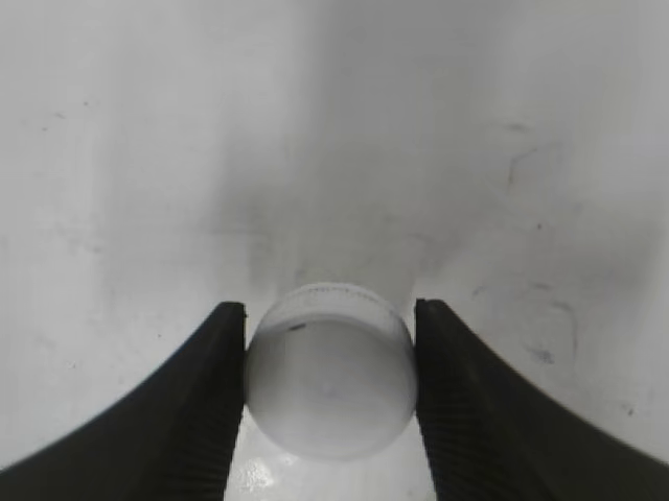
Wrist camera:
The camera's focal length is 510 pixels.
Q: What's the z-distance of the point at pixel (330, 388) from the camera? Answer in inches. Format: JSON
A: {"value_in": 4.2}
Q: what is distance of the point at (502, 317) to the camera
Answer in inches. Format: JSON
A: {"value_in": 5.3}
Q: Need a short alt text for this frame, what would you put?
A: Pale round object between dark gripper fingers
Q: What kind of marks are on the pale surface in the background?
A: Small dark scuffs and specks
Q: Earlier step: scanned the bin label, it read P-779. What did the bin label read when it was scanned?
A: P-779
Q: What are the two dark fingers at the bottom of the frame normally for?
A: They're gripper fingers, used to grasp and hold objects.
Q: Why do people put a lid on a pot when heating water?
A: It traps heat so the water boils faster.
